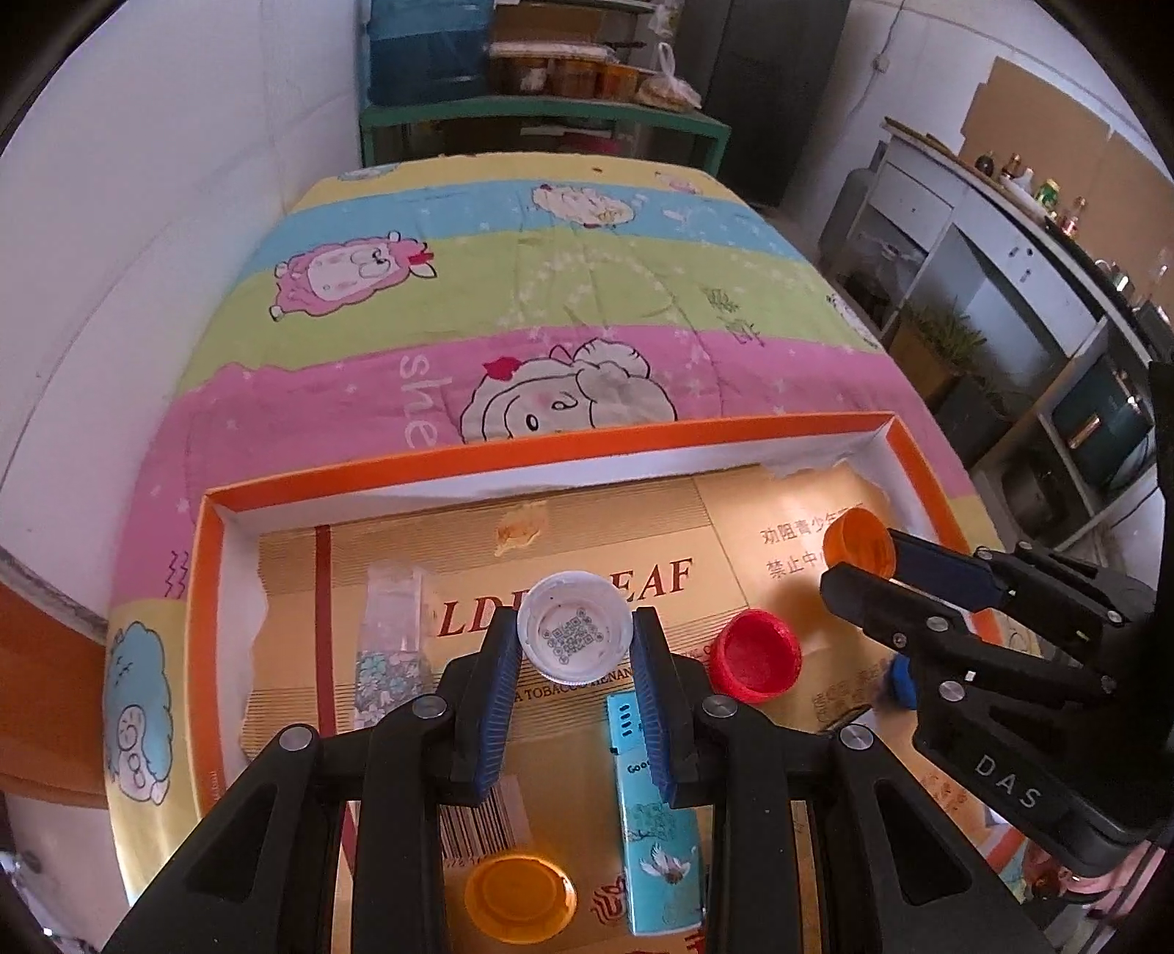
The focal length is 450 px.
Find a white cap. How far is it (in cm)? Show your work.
Pixel: (574, 626)
Edges: (522, 648), (629, 606)
Apparent size = sqrt((629 - 522)^2 + (648 - 606)^2) = 115 px
Physical size ≈ 3.0 cm
Depth = focal length * physical size / apparent size = 450 * 3.0 / 115 = 11.7 cm
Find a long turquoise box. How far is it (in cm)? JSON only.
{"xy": [657, 830], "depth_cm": 10.3}
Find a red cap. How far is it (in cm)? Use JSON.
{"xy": [756, 654], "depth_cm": 14.1}
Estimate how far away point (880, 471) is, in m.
0.197
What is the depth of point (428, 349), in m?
0.211
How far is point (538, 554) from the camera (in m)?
0.158
